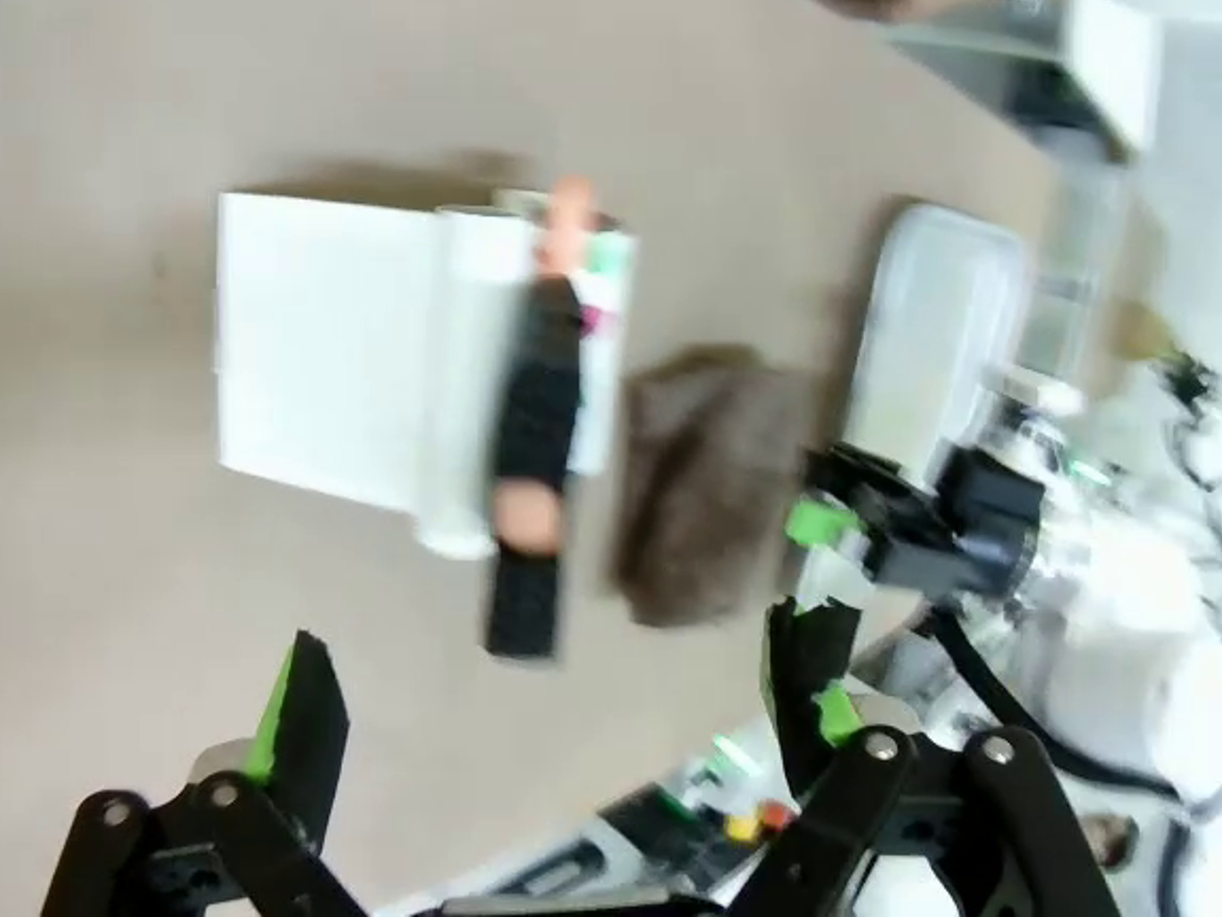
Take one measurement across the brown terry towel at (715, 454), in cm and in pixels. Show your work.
Physical size ~ 16.7 cm
Opposite edges: (704, 620), (722, 349)
Apparent size = sqrt((722 - 704)**2 + (620 - 349)**2) = 272 px
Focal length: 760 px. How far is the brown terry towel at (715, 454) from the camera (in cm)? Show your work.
Distance = focal length * physical size / apparent size = 760 * 16.7 / 272 = 46.7 cm
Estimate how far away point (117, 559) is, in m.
0.258
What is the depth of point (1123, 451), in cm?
278.0
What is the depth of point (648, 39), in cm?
32.3
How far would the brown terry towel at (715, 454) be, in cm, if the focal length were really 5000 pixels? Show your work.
Distance = focal length * physical size / apparent size = 5000 * 16.7 / 272 = 307.0 cm
